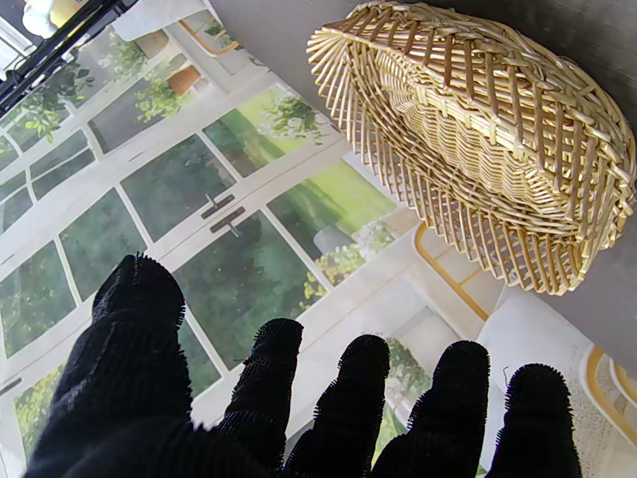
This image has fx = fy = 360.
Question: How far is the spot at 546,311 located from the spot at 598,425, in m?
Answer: Around 0.142 m.

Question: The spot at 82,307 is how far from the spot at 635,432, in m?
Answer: Around 0.871 m.

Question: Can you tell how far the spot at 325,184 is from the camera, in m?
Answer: Around 0.675 m.

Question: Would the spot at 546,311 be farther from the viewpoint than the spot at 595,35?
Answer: Yes.

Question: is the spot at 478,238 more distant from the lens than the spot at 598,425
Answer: No.

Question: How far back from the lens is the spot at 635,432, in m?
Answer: Around 0.413 m.

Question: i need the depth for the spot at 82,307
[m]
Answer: Around 0.683 m.

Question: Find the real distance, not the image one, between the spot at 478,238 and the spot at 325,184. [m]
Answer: Around 0.357 m.

